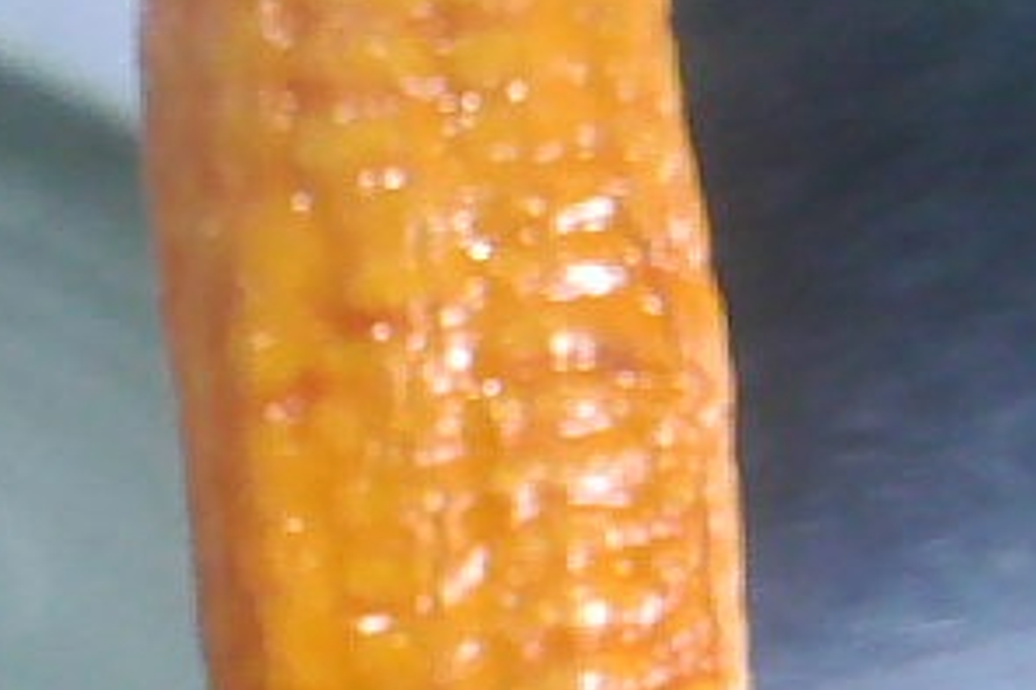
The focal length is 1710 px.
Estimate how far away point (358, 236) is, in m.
0.094
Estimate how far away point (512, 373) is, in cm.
9.5
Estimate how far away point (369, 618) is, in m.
0.093
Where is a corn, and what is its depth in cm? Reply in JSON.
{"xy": [446, 302], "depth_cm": 9.4}
